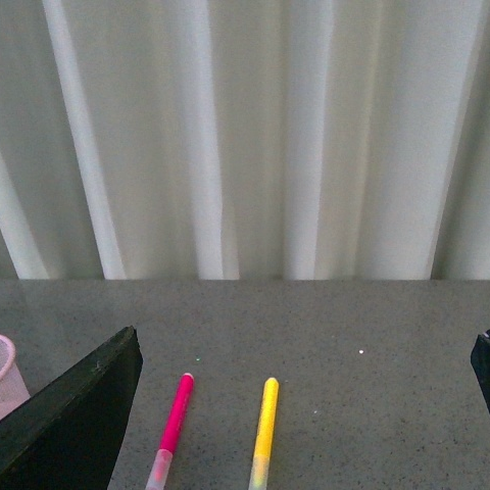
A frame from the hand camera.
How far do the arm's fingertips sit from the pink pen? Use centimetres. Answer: 34.4
